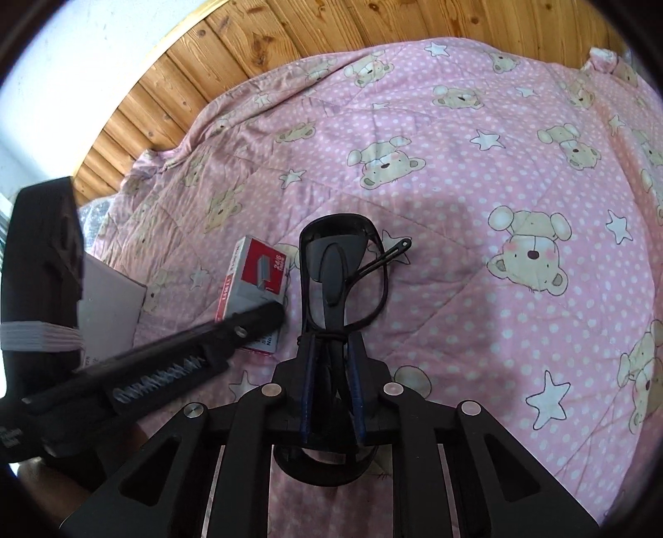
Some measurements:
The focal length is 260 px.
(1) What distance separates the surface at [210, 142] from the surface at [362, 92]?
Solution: 25.7 centimeters.
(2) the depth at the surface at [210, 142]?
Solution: 34.7 centimeters.
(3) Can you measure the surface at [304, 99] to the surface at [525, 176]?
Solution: 28.2 centimeters.
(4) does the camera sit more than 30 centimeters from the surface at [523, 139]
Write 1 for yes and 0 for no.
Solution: 0
